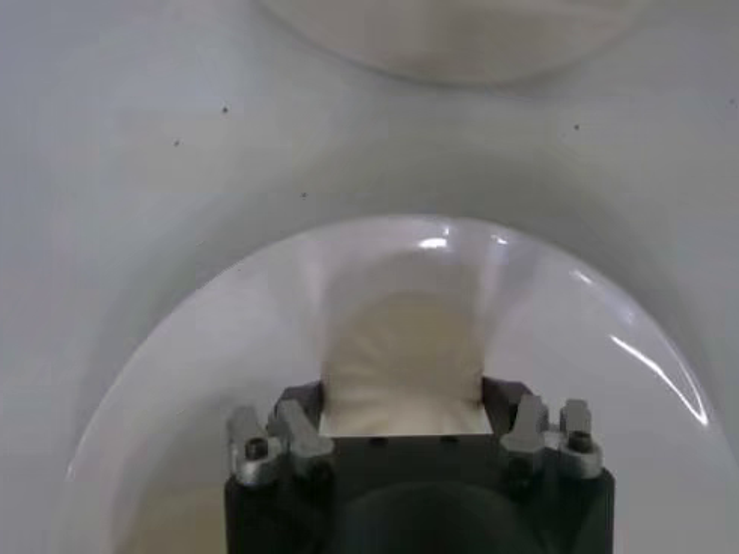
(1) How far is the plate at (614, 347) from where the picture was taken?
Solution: 24.2 cm from the camera.
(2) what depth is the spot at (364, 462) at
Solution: Somewhere near 15.0 cm.
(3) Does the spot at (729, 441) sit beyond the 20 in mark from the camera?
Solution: no
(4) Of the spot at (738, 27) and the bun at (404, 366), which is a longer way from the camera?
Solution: The spot at (738, 27), by depth.
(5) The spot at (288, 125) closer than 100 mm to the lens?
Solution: no
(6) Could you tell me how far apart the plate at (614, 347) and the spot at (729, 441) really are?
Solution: About 9.3 cm.
